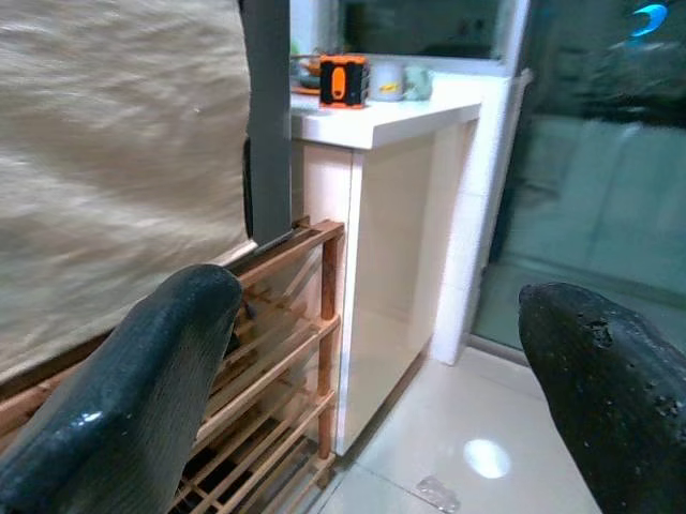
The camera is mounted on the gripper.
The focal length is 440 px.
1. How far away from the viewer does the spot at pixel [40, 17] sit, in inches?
11.5 inches
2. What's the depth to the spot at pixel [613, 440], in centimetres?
6.9 centimetres
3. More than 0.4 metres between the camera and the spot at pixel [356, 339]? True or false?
true
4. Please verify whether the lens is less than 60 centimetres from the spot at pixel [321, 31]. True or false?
false
